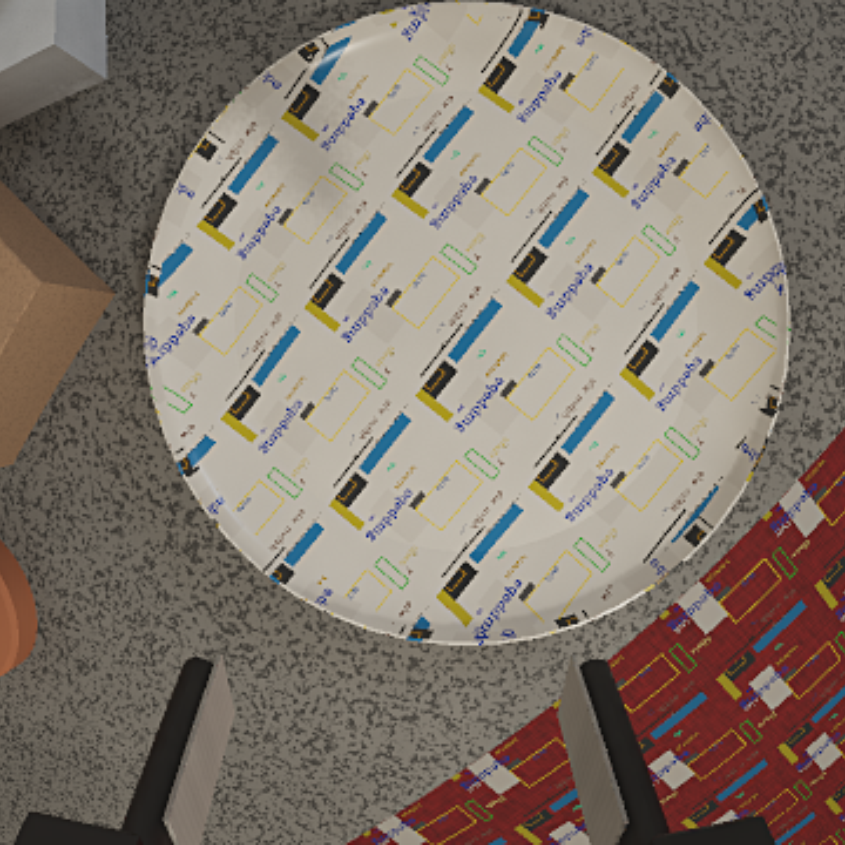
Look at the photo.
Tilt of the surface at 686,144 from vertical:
61°
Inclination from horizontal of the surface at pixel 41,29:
0°
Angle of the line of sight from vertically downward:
8°
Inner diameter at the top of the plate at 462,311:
25.4 centimetres
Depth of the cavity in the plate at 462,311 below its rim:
2.1 centimetres
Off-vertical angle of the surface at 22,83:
0°
